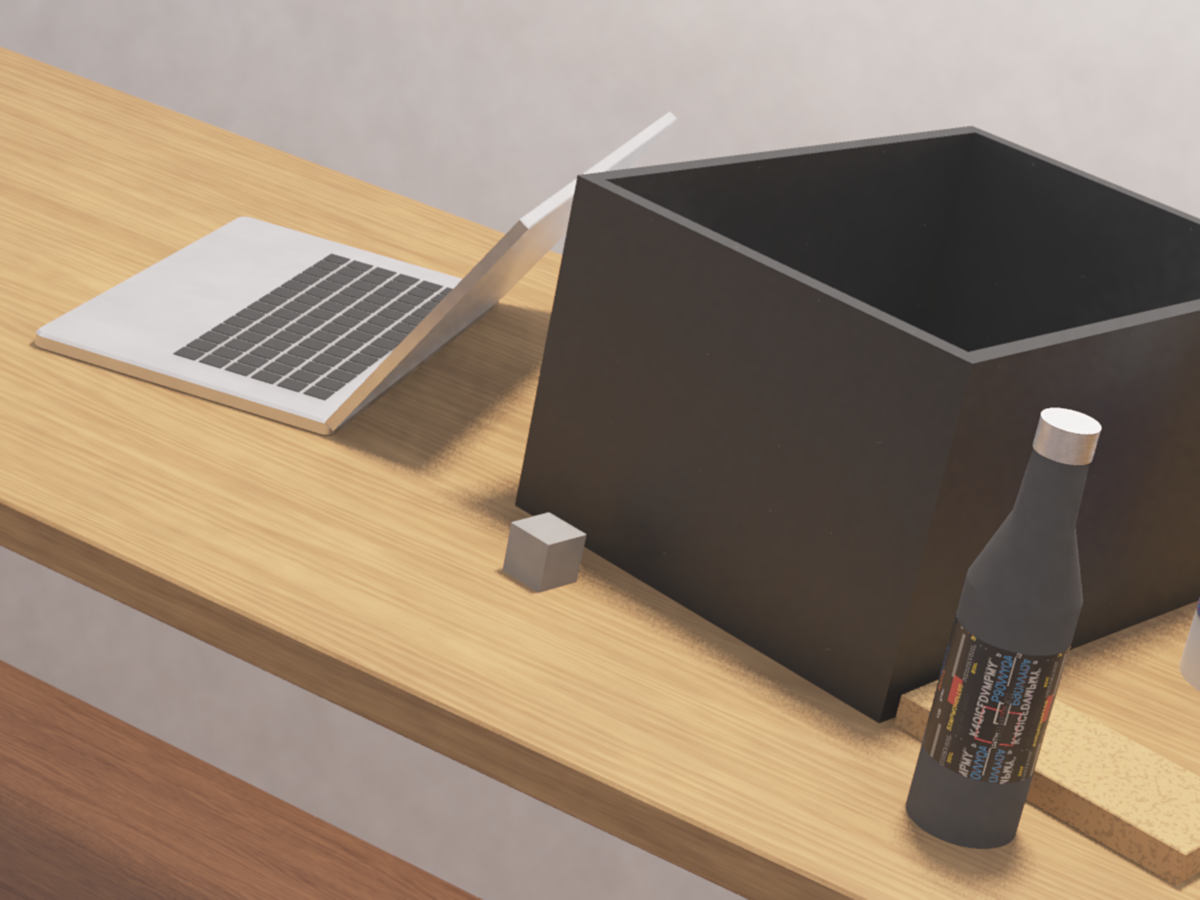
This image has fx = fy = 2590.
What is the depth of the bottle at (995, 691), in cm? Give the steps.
Physical size ~ 23.6 cm
Edge pixels: (953, 843), (1074, 411)
Size in pixels = sqrt((1074 - 953)**2 + (843 - 411)**2) = 449 px
Distance from the camera = focal length * physical size / size in pixels = 2590 * 23.6 / 449 = 136.1 cm
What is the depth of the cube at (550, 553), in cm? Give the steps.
Physical size ~ 4.4 cm
Edge pixels: (507, 545), (580, 560)
Size in pixels = sqrt((580 - 507)**2 + (560 - 545)**2) = 75 px
Distance from the camera = focal length * physical size / size in pixels = 2590 * 4.4 / 75 = 151.9 cm
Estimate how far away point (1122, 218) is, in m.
1.74
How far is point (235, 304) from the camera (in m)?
1.82
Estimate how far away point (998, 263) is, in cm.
181.5
